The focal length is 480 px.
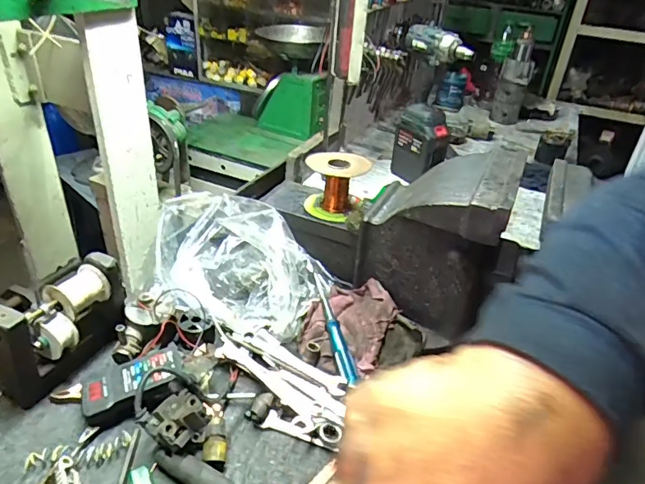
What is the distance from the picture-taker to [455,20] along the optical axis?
82.77 inches

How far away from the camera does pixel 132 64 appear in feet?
2.646

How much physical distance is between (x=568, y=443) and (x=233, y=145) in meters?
1.360

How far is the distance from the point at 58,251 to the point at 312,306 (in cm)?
73.0

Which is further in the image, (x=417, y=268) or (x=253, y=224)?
(x=253, y=224)

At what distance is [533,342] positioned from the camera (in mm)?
193

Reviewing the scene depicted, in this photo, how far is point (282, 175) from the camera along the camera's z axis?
113.1 centimetres

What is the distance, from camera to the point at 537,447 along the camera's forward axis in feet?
0.563

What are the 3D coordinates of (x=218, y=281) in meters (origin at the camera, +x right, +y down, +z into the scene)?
(-0.171, 0.066, 0.792)

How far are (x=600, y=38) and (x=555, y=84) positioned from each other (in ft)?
0.822

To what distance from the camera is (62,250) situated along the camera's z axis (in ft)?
3.657

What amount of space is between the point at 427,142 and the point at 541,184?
1.030 ft

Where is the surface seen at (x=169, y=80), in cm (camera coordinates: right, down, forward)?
(-57.7, -60.8, 181.2)

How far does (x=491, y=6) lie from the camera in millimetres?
2243

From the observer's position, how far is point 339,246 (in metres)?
0.745

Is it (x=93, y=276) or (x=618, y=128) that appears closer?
(x=93, y=276)

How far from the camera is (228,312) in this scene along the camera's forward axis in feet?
2.298

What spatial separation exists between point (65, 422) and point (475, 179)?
59.7 centimetres

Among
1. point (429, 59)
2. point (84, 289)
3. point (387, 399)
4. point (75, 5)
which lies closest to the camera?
point (387, 399)

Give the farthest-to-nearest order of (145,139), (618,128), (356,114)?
1. (618,128)
2. (356,114)
3. (145,139)

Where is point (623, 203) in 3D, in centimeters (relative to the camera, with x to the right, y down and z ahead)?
(16.9, -2.2, 27.0)

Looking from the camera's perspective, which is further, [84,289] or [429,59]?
[429,59]

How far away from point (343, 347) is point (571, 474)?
48.8 centimetres
